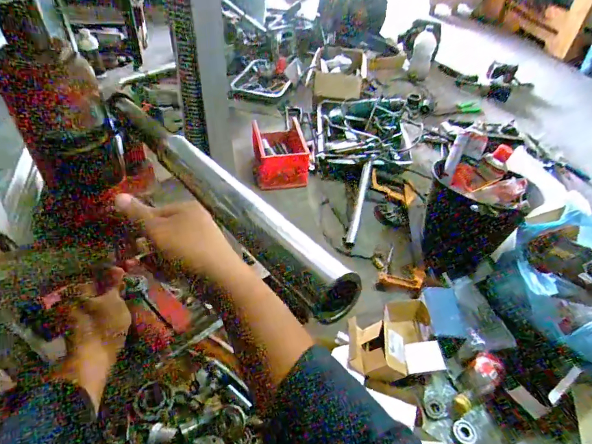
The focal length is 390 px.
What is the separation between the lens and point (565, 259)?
70.5cm

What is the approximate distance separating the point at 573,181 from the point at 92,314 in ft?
4.750

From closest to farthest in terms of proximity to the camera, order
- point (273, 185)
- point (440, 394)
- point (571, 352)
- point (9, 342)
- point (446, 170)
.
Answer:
1. point (9, 342)
2. point (571, 352)
3. point (440, 394)
4. point (446, 170)
5. point (273, 185)

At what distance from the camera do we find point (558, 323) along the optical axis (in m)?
0.677

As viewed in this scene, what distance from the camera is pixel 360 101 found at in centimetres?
140.9

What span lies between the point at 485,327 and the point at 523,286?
142 millimetres

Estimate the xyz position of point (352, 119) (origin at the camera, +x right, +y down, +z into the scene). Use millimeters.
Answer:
(186, -337, 1277)

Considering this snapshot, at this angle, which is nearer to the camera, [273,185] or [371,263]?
[371,263]

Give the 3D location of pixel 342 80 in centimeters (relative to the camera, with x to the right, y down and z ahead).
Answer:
(17.8, -53.5, 146.8)

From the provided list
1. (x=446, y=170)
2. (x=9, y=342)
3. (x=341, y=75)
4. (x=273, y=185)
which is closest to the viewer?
(x=9, y=342)

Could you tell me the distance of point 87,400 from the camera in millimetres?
631

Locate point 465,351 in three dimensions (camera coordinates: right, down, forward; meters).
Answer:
(0.340, 0.259, 0.779)

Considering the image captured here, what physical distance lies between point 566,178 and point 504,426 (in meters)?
0.955

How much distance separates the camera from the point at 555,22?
2.232 meters

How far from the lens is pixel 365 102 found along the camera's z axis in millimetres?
1400

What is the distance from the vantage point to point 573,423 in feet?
2.234

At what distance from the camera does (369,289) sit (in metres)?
0.923

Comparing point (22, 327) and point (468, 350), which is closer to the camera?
point (22, 327)

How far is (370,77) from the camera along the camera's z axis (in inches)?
61.45

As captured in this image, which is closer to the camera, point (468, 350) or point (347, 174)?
point (468, 350)

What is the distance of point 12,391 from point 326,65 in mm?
1407

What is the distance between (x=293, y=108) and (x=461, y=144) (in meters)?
0.765

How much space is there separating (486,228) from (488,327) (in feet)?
0.677
